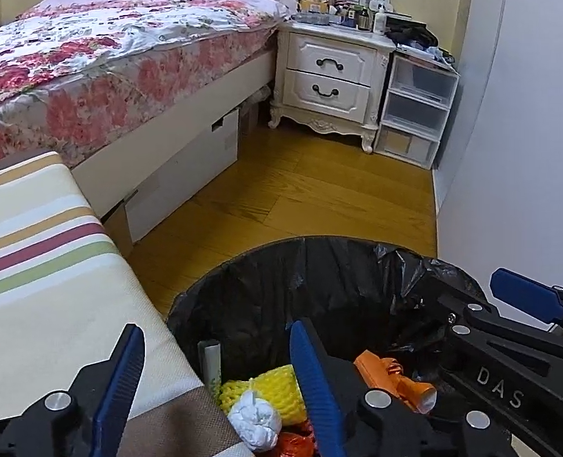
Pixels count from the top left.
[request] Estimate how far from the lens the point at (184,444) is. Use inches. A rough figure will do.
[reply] I'd say 5 in.
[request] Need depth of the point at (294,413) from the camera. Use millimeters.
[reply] 255 mm, roughly.
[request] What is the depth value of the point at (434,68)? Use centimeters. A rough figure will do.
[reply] 142 cm or so.
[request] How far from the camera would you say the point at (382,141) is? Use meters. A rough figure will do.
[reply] It's roughly 1.71 m from the lens.
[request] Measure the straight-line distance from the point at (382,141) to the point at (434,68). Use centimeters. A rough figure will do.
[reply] I get 47 cm.
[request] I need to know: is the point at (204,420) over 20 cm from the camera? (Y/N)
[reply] N
